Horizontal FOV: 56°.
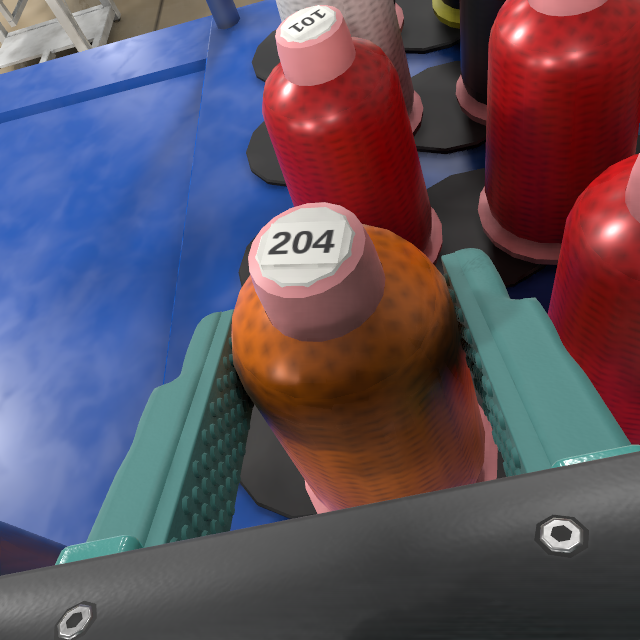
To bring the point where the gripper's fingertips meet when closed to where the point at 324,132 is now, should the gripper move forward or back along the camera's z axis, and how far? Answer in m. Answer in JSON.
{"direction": "forward", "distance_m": 0.049}

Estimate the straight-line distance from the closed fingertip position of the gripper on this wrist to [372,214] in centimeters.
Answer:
9.0

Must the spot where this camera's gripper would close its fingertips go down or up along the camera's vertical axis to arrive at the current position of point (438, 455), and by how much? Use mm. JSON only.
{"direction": "down", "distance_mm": 34}

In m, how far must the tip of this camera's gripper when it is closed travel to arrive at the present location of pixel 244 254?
0.164

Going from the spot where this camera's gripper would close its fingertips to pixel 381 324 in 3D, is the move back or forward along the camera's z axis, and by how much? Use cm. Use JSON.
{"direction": "back", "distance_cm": 3.6}

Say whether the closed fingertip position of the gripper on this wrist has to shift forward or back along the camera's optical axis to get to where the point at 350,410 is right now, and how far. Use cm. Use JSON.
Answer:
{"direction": "back", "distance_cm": 3.5}

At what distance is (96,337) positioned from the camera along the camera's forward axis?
1.074 ft

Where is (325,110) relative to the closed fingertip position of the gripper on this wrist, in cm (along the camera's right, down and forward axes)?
(-0.5, -6.8, 4.6)

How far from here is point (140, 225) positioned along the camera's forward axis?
0.368 metres

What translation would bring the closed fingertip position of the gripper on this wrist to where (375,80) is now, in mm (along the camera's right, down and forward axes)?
(12, -79, 48)

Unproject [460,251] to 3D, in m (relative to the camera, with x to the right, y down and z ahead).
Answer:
(0.033, -0.016, 0.141)

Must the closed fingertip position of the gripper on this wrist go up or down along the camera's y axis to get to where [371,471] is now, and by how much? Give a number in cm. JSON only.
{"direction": "down", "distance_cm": 3.6}

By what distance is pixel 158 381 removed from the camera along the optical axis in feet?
0.985

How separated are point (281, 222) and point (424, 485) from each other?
3.09 inches

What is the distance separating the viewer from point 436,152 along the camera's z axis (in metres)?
0.314

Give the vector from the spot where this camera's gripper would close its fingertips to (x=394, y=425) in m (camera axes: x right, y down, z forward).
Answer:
(0.009, 0.023, -0.029)

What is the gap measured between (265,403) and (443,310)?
42 millimetres

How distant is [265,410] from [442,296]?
0.044 metres

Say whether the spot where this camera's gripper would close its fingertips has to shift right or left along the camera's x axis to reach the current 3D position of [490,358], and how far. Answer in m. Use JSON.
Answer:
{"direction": "right", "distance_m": 0.023}

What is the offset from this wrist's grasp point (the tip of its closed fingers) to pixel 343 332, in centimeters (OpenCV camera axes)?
(-0.2, 0.4, -3.8)
